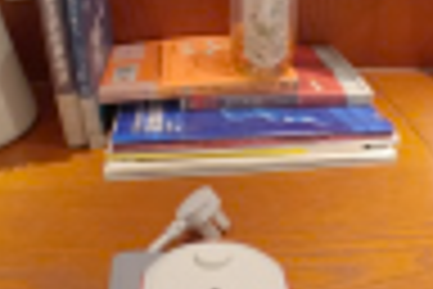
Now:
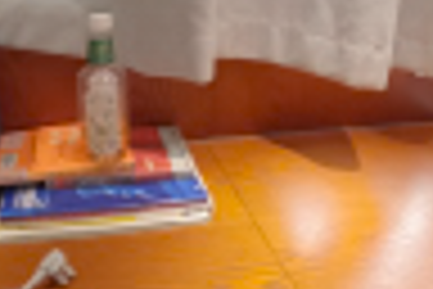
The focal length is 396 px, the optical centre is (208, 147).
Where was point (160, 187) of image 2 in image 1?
[331, 114]
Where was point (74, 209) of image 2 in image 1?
[221, 136]
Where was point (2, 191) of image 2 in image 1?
[115, 112]
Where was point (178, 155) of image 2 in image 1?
[347, 78]
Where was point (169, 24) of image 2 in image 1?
out of view
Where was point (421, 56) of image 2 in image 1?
out of view
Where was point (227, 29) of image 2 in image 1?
out of view
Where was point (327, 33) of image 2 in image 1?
out of view
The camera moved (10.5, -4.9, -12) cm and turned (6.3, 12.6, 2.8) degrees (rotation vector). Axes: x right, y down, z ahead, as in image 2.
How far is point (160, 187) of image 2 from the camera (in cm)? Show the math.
Same point in image 1: (331, 114)
Lens distortion: too large to triangulate
Estimated depth ≈ 54.5 cm
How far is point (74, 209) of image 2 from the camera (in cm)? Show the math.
Same point in image 1: (221, 136)
Lens distortion: too large to triangulate
Estimated depth ≈ 49.0 cm
